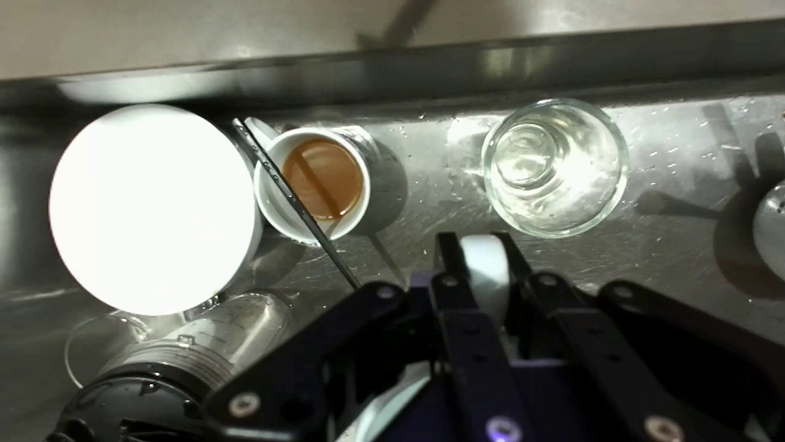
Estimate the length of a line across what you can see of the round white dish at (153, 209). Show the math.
True span ≈ 16.3 cm
Edges: (50, 228), (254, 192)
Span in pixels = √((254 - 50)² + (228 - 192)²) = 207 px
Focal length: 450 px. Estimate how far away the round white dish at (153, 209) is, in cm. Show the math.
Depth = focal length × true span / span in pixels = 450 × 16.3 / 207 = 35.4 cm
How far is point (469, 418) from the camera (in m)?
0.071
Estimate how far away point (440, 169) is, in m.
0.404
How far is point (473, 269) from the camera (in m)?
0.142
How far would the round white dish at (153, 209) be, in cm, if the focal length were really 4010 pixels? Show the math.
Depth = focal length × true span / span in pixels = 4010 × 16.3 / 207 = 315.8 cm
